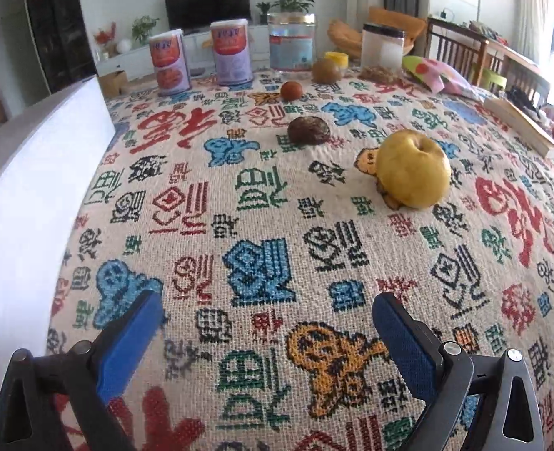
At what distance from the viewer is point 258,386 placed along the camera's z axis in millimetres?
119

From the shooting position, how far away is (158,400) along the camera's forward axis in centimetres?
11.0

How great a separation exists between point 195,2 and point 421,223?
2.890 m

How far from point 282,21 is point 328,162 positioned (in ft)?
0.986

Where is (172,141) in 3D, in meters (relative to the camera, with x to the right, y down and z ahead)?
(-0.126, -0.102, 0.281)

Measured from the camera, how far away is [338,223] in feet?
0.623

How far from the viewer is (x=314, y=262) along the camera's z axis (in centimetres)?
17.0

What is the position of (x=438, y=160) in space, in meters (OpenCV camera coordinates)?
(0.126, -0.049, 0.166)

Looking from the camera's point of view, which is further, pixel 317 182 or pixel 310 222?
pixel 317 182

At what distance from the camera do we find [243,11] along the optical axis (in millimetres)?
1939

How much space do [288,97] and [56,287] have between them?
0.362 meters

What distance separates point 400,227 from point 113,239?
0.235m

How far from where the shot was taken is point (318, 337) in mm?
137

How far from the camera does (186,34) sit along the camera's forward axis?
6.593 feet

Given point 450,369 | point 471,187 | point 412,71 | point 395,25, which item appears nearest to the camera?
point 450,369

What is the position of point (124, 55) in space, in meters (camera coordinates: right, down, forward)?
(-1.582, -1.776, 1.905)

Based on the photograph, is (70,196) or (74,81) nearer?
(70,196)

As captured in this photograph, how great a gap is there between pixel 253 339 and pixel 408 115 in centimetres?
35.8

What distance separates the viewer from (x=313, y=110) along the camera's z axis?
1.041 feet

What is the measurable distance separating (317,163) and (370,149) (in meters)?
0.068

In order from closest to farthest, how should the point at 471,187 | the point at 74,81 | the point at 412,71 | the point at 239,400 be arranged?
the point at 239,400 < the point at 471,187 < the point at 412,71 < the point at 74,81

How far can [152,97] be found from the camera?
0.402 metres

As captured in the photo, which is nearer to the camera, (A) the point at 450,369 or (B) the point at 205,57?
(A) the point at 450,369
